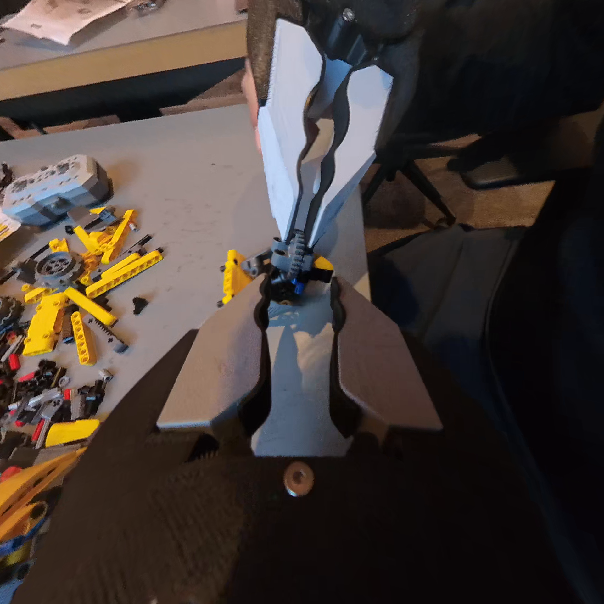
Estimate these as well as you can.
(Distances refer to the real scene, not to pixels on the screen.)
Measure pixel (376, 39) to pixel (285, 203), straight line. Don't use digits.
ten centimetres

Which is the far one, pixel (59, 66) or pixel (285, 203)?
pixel (59, 66)

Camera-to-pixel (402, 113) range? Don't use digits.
fourteen centimetres

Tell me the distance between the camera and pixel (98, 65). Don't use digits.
thirty-three centimetres

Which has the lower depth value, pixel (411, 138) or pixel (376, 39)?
pixel (376, 39)

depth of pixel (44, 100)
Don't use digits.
thirty-nine centimetres

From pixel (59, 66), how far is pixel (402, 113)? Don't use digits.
forty-seven centimetres

